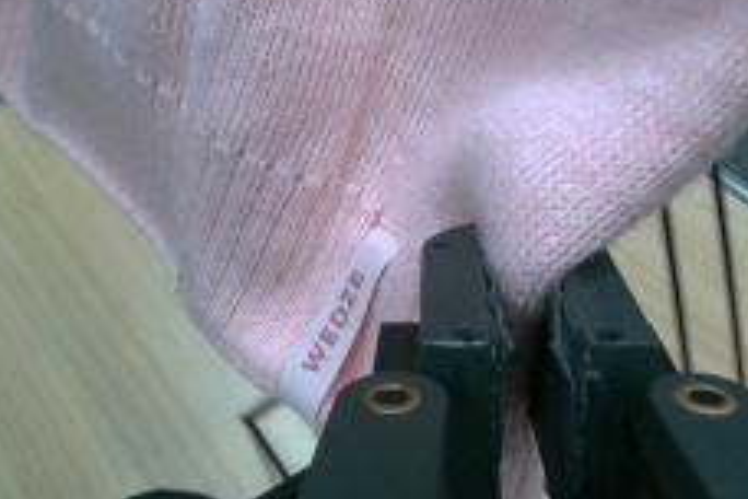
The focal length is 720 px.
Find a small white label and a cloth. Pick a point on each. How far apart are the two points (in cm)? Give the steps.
Small white label: pixel (316, 362), depth ≈ 14.5 cm
Cloth: pixel (408, 41), depth ≈ 13.0 cm
Offset in the image plane ≈ 6.4 cm
Depth offset = 14.5 - 13.0 = 1.5 cm
Distance = sqrt(offset in the image plane^2 + depth offset^2) = sqrt(6.4^2 + 1.5^2) = 6.6 cm
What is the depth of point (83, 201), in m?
0.44
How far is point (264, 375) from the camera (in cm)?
15.3
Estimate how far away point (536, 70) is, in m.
0.11
